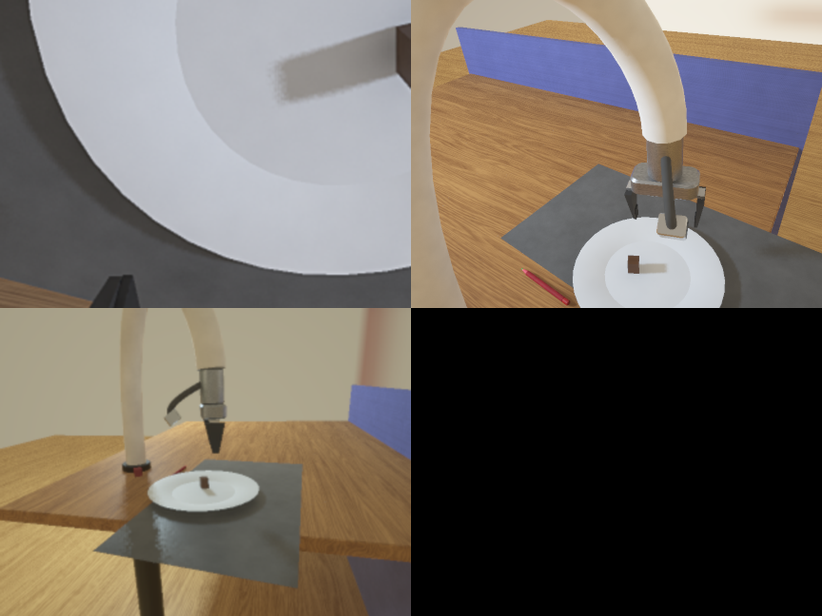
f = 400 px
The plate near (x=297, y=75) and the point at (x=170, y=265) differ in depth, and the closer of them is the plate near (x=297, y=75).
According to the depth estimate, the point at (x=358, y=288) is 25 centimeters from the camera.
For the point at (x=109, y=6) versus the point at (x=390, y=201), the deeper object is the point at (x=390, y=201).
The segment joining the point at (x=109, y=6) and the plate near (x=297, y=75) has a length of 8 centimeters.
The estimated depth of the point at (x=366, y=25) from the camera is 16 centimeters.
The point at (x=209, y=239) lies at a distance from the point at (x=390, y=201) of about 10 centimeters.
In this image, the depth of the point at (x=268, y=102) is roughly 19 centimeters.
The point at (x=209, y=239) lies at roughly 22 centimeters from the camera.
